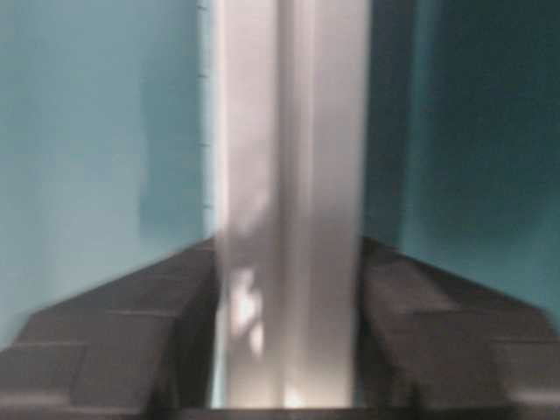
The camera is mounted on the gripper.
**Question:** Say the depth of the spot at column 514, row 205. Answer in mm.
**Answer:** Roughly 169 mm from the viewpoint.

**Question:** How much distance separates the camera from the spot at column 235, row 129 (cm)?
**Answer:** 10.9 cm, roughly.

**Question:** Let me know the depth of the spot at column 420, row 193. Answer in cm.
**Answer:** Its depth is about 16.8 cm.

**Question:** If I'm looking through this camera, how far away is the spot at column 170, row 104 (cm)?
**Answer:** 16.2 cm from the camera.

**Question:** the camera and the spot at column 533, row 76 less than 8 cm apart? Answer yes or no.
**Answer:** no

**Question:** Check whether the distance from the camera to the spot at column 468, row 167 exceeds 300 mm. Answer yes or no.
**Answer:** no

